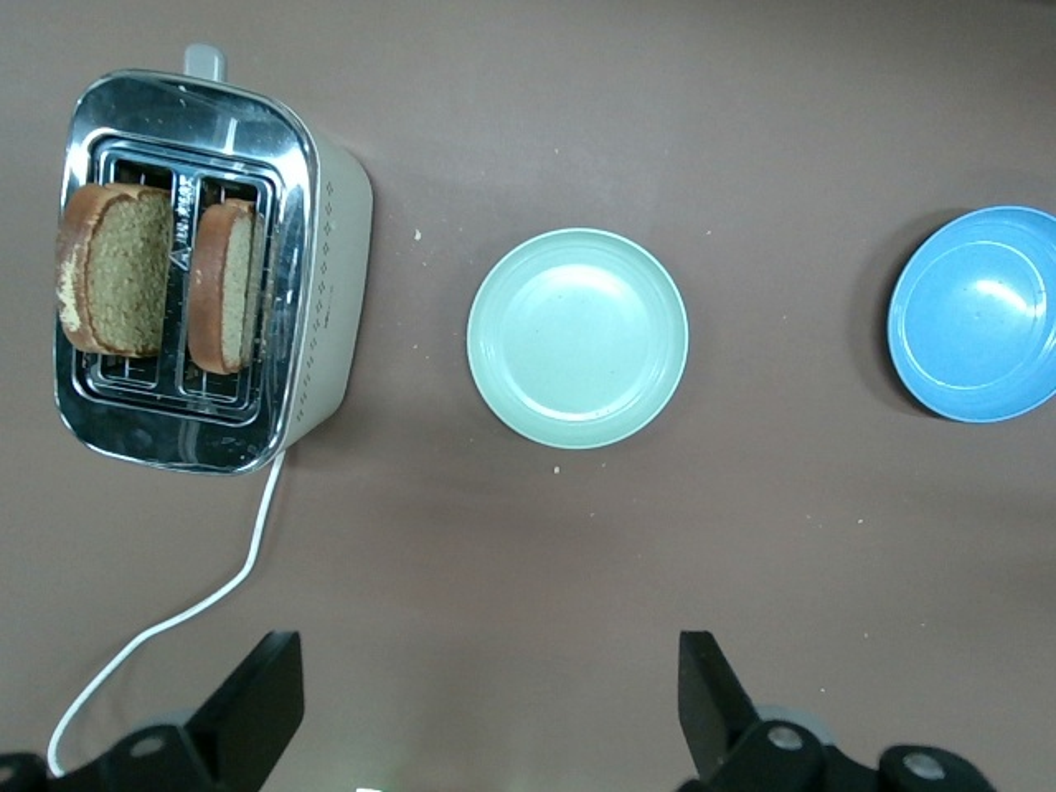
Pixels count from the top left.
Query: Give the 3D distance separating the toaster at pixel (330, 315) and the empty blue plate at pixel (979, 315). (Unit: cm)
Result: Approximately 58.7 centimeters
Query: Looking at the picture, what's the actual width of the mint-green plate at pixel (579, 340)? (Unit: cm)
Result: Approximately 20.0 centimeters
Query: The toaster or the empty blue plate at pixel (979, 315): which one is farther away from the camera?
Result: The empty blue plate
